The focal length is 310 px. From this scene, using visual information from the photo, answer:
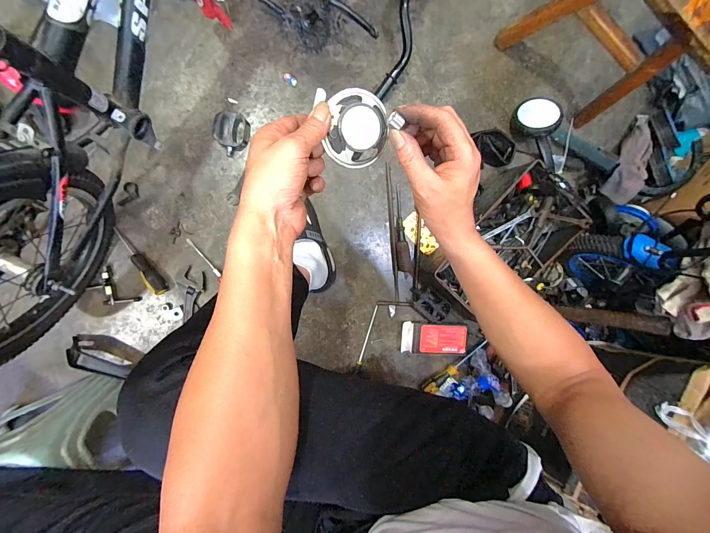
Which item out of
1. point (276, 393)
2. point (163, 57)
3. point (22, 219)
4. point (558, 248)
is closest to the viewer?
point (276, 393)

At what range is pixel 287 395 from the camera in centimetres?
25.9

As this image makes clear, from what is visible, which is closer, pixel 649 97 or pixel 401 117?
pixel 401 117

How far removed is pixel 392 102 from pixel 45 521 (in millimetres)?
987

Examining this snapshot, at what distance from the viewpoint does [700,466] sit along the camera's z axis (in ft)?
0.72

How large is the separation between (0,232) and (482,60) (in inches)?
40.36

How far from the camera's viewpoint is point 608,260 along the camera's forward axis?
0.72 metres

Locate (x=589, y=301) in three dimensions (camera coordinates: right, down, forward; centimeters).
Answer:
(57.4, 8.5, 76.5)

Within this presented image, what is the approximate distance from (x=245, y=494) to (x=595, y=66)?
1133mm

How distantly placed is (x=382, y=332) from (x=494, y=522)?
1.696ft

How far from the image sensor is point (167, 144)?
2.293 feet

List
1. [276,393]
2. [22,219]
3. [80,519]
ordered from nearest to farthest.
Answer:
[276,393]
[80,519]
[22,219]

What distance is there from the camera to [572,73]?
792 millimetres

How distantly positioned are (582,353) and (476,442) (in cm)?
16.2

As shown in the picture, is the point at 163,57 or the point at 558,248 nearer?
the point at 163,57

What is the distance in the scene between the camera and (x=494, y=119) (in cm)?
79.5

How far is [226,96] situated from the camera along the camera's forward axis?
70.4 centimetres

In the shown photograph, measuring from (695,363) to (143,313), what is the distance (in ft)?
3.54

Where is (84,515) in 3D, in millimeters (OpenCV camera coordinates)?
(-405, 373, 468)

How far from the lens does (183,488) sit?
8.40 inches

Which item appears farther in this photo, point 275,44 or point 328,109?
point 275,44

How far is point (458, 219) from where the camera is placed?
0.32 metres

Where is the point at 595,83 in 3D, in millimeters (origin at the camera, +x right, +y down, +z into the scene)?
(630, -478, 817)
